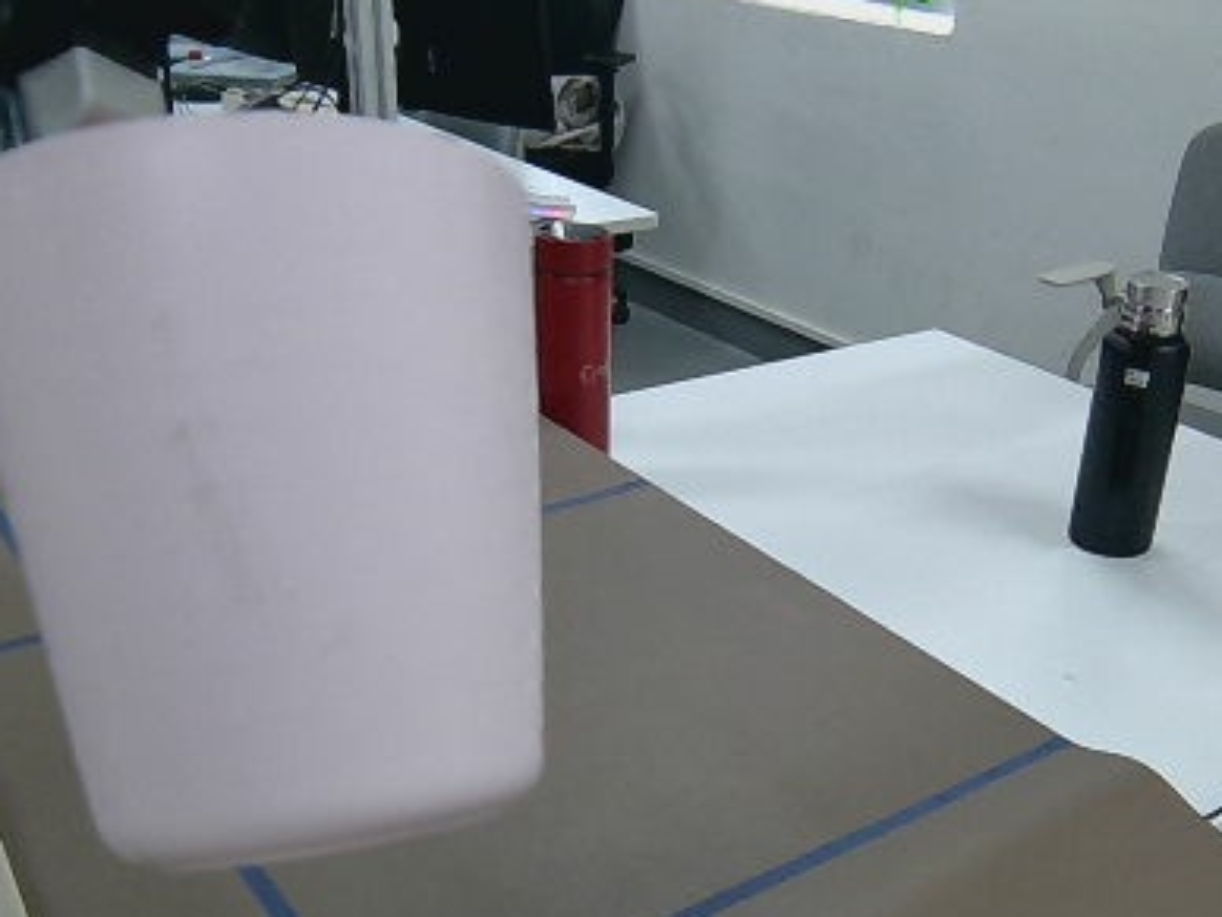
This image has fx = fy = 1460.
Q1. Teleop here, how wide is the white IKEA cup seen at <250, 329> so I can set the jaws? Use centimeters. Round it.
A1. The white IKEA cup seen at <250, 329>: about 9 cm.

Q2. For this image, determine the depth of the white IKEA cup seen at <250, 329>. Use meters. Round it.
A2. Looks like 0.23 m.

